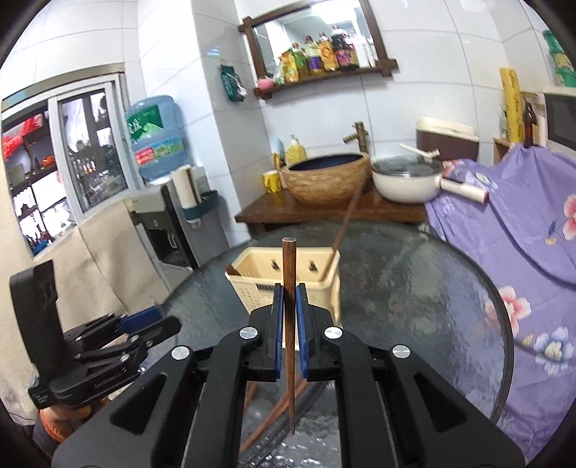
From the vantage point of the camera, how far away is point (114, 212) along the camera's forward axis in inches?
34.37

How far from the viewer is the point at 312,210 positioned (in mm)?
847

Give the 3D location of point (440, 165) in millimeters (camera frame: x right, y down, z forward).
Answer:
(537, -234, 621)

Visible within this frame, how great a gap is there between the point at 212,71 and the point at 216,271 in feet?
2.955

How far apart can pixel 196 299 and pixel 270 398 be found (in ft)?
1.098

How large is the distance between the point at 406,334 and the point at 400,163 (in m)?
0.642

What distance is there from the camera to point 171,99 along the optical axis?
825 millimetres

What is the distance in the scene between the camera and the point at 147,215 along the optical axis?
92.9 cm

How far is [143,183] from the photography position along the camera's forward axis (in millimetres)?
1046

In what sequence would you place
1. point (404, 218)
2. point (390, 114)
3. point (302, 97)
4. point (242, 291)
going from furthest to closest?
point (302, 97) → point (390, 114) → point (404, 218) → point (242, 291)

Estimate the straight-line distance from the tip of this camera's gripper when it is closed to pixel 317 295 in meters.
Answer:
0.124

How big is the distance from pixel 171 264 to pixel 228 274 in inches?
37.04

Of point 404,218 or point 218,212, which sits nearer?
point 404,218

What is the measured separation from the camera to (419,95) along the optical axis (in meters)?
0.784

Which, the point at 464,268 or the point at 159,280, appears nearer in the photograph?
the point at 464,268

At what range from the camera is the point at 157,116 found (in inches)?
29.85

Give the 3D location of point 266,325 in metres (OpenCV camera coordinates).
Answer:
(-0.009, 0.040, 0.090)

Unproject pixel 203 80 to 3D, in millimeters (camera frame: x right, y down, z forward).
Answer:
(-381, -681, 774)

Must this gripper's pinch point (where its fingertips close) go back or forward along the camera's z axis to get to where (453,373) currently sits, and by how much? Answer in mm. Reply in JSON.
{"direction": "forward", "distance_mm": 71}

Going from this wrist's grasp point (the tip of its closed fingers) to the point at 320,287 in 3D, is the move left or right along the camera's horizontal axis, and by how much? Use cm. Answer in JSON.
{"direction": "right", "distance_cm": 3.4}

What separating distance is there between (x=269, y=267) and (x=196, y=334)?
9.22 inches

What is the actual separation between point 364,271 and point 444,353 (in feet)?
0.860

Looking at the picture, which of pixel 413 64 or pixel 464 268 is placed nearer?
pixel 464 268

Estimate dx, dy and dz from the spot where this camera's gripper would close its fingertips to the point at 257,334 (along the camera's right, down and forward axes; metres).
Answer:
(-0.013, 0.004, -0.049)

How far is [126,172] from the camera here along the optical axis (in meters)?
0.944

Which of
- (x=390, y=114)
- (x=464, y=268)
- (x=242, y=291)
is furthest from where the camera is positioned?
(x=390, y=114)

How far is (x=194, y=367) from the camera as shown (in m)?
0.065
